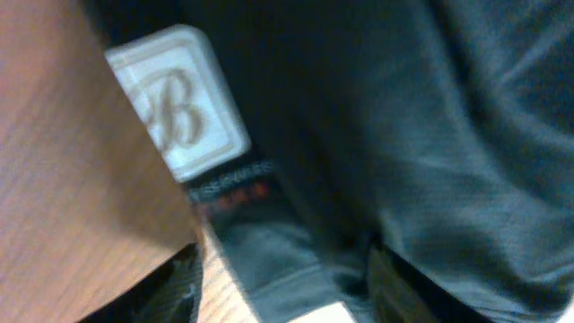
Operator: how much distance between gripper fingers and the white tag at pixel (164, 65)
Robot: 0.070 metres
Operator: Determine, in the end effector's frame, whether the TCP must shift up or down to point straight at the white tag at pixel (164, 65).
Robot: up
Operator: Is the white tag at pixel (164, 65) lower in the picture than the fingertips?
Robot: no
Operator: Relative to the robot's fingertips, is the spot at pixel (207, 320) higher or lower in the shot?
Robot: lower
